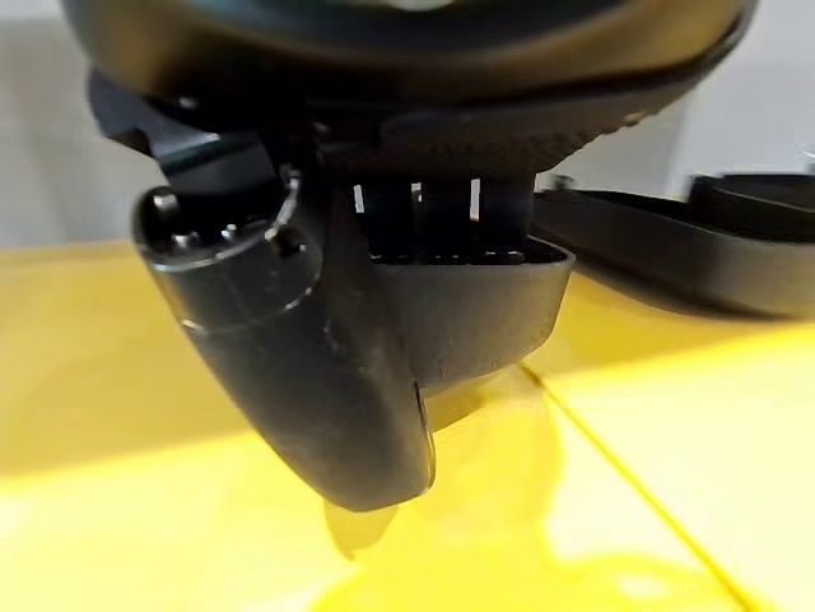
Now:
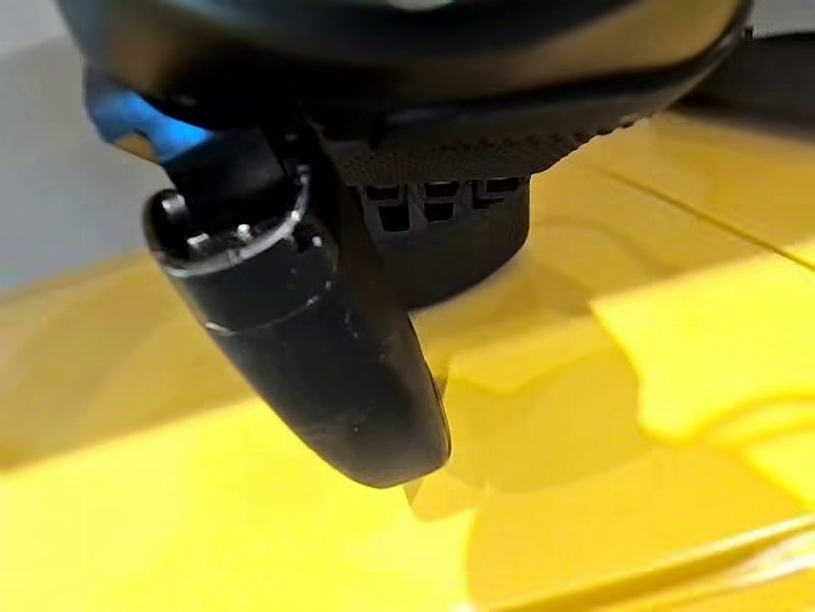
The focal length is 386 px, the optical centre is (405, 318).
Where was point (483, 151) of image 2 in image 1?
on the gripper
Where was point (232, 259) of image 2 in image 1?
moved
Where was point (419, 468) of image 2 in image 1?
on the gripper
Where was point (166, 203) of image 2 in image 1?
on the gripper
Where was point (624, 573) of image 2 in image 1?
out of view
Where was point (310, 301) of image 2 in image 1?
on the gripper
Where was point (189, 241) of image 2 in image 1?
on the gripper
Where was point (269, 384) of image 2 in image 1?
on the gripper
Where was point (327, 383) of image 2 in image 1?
on the gripper
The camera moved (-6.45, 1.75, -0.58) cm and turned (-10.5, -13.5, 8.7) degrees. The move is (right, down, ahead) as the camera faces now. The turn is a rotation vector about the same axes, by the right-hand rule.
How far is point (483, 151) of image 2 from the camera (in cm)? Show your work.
Match in image 1: it moves with the camera, so can't triangulate
Depth ~ 6.4 cm
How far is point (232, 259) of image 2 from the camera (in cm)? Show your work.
Match in image 1: it moved, so can't triangulate
Depth ~ 5.2 cm
